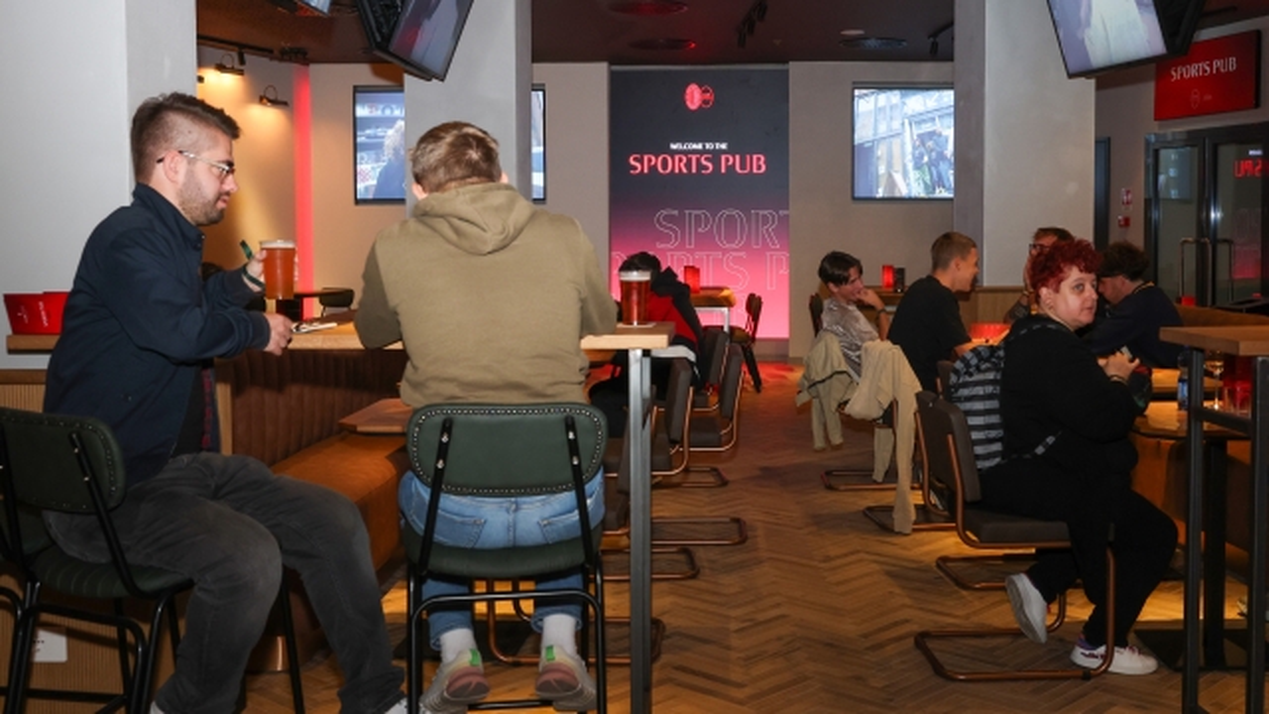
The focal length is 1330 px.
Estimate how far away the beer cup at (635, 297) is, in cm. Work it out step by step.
Edges: (635, 269), (635, 325)
Actual size ≈ 15.6 cm
Apparent size = 325 - 269 = 56 px
Distance from the camera = focal length · actual size / apparent size = 1330 · 15.6 / 56 = 370.5 cm
